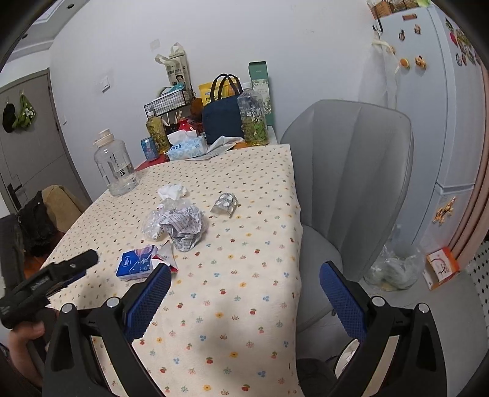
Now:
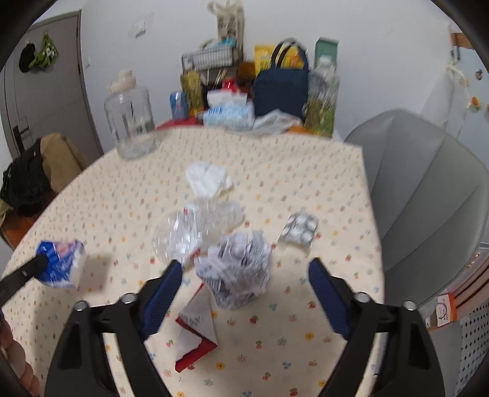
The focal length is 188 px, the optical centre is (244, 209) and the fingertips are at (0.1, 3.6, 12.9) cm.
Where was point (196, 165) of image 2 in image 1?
[164, 186]
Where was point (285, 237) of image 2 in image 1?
[213, 208]
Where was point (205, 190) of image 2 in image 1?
[170, 197]
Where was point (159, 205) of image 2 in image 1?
[144, 214]
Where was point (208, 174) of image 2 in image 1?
[171, 188]
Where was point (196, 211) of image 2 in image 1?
[163, 206]
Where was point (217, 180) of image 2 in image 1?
[176, 190]
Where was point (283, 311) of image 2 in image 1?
[214, 246]
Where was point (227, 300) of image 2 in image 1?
[180, 243]
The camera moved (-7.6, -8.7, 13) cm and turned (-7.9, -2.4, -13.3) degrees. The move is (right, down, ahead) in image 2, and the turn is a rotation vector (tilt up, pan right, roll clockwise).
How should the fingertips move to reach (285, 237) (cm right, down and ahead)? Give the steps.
In image 1: (213, 208)
Lens distortion: small
With the camera's turn undone = (213, 208) rotated by (7.9, 2.4, 13.3) degrees = (225, 176)
Parallax in y = 176 − 237 = -61 px
Pixels from centre = 176 − 209 = -33 px
Depth = (focal length × move down − pixels from centre × move ahead) ÷ parallax = (188 × (-8.7) − (-33) × 13) ÷ (-61) = (-1635.6 − (-429)) ÷ (-61) = -1206.6 ÷ (-61) = 19.8 cm
Right of the camera ≈ 4.4 cm
Down from the camera ≈ 3.1 cm
From the fingertips = (right, down, depth) − fingertips = (4.4, 3.1, 19.8) − (0.1, 3.6, 12.9) = (4.3, -0.5, 6.9) cm
Between the fingers? no
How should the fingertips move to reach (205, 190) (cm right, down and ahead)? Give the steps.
In image 1: (170, 197)
Lens distortion: small
With the camera's turn undone = (170, 197) rotated by (7.9, 2.4, 13.3) degrees = (185, 155)
Parallax in y = 155 − 190 = -35 px
Pixels from centre = 155 − 209 = -54 px
Depth = (focal length × move down − pixels from centre × move ahead) ÷ parallax = (188 × (-8.7) − (-54) × 13) ÷ (-35) = (-1635.6 − (-702)) ÷ (-35) = -933.6 ÷ (-35) = 26.7 cm
Right of the camera ≈ -5.7 cm
Down from the camera ≈ -2.8 cm
From the fingertips = (right, down, depth) − fingertips = (-5.7, -2.8, 26.7) − (0.1, 3.6, 12.9) = (-5.8, -6.4, 13.8) cm
Between the fingers? no
